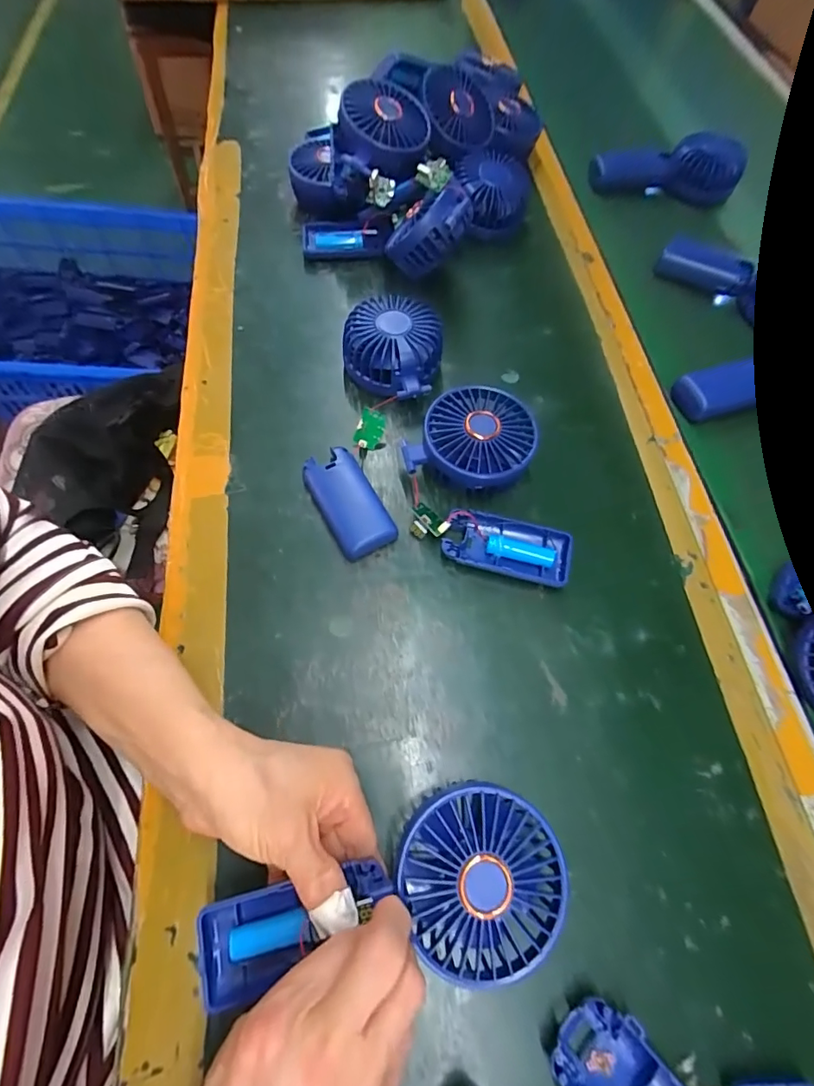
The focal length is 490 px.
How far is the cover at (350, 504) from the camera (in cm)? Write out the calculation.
Edges: (312, 459), (367, 556)
Real size ≈ 8.7 cm
Size in pixels = √((367 − 312)² + (556 − 459)²) = 112 px
Depth = focal length × real size ÷ size in pixels = 490 × 8.7 ÷ 112 = 38.1 cm
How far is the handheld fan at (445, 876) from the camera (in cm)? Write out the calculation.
Edges: (197, 916), (568, 880)
Real size ≈ 19.0 cm
Size in pixels = √((568 − 197)² + (916 − 880)²) = 373 px
Depth = focal length × real size ÷ size in pixels = 490 × 19.0 ÷ 373 = 25.0 cm
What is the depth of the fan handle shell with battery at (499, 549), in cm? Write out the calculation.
Edges: (443, 536), (570, 568)
Real size ≈ 9.9 cm
Size in pixels = √((570 − 443)² + (568 − 536)²) = 131 px
Depth = focal length × real size ÷ size in pixels = 490 × 9.9 ÷ 131 = 37.0 cm
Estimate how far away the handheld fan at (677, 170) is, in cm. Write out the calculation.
Edges: (596, 155), (743, 175)
Real size ≈ 18.3 cm
Size in pixels = √((743 − 596)² + (175 − 155)²) = 148 px
Depth = focal length × real size ÷ size in pixels = 490 × 18.3 ÷ 148 = 60.6 cm
